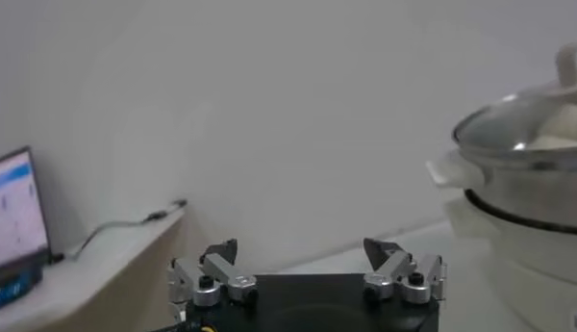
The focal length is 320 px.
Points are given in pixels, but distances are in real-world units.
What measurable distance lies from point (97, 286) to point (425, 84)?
61.2cm

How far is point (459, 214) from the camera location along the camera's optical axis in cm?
37.0

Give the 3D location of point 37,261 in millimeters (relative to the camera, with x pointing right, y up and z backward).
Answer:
(-508, -193, -624)

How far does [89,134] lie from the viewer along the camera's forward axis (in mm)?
672

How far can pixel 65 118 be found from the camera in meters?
0.670

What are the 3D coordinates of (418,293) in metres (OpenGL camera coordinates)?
(0.062, -0.061, -0.150)

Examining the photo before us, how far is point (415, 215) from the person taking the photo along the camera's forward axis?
63.6cm

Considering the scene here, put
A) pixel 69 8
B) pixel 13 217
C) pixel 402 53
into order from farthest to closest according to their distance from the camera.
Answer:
pixel 13 217 > pixel 69 8 > pixel 402 53

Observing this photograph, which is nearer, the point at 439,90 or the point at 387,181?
the point at 439,90

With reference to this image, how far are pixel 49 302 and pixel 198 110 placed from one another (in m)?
0.396

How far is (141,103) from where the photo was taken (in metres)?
0.645

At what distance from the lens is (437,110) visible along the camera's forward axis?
0.587m

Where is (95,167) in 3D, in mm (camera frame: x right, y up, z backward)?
(-426, -4, -688)

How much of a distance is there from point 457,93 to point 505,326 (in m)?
0.388

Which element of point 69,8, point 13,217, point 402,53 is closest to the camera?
point 402,53

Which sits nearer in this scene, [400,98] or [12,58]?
[400,98]

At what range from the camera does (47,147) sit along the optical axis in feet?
2.264

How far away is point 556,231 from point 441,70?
390mm

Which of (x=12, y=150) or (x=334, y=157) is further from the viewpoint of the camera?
(x=12, y=150)

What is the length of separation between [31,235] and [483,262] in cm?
86.0

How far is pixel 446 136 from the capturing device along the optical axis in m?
0.596

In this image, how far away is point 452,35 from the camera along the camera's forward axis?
0.556 metres

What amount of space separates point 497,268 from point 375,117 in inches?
12.71
